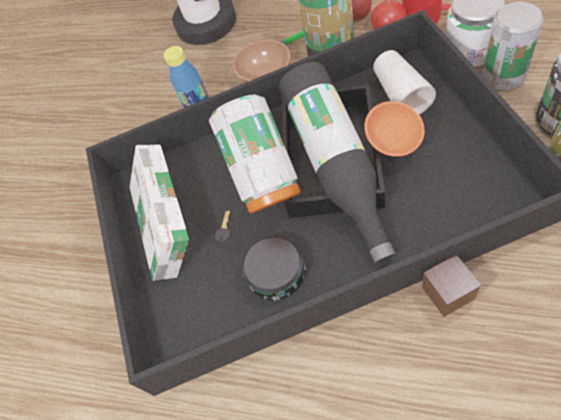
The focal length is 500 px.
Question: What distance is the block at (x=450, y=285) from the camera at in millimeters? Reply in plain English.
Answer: The camera is 607 millimetres from the block at (x=450, y=285).

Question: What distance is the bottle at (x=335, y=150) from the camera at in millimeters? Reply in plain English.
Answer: The camera is 684 millimetres from the bottle at (x=335, y=150).

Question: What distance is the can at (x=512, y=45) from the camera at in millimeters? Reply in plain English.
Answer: The camera is 722 millimetres from the can at (x=512, y=45).

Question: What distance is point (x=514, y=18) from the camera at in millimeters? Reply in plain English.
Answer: The camera is 713 millimetres from point (x=514, y=18).

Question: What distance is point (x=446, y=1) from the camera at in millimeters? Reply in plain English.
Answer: The camera is 935 millimetres from point (x=446, y=1).

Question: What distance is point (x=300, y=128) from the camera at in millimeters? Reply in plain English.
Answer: The camera is 723 millimetres from point (x=300, y=128).

